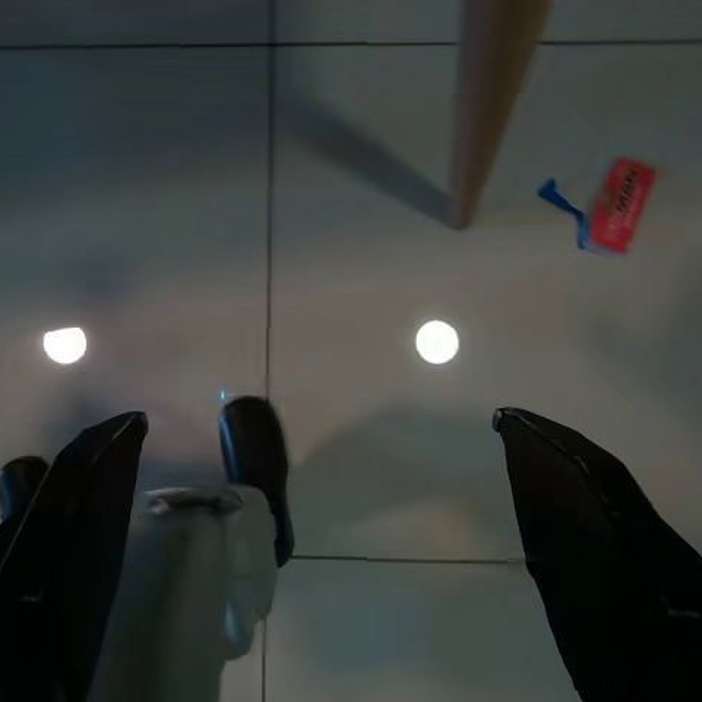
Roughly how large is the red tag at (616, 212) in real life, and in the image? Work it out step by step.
Actual size ≈ 10.0 cm
Endpoints: (603, 249), (635, 162)
Size in pixels = sqrt((635 - 603)^2 + (249 - 162)^2) = 93 px
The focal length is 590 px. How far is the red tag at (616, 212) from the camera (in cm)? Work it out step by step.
Distance = focal length * actual size / size in pixels = 590 * 10.0 / 93 = 63.4 cm
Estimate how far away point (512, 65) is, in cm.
33.2
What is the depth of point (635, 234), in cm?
63.6
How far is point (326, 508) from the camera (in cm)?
66.7
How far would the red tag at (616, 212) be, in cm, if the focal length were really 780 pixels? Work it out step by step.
Distance = focal length * actual size / size in pixels = 780 * 10.0 / 93 = 83.9 cm
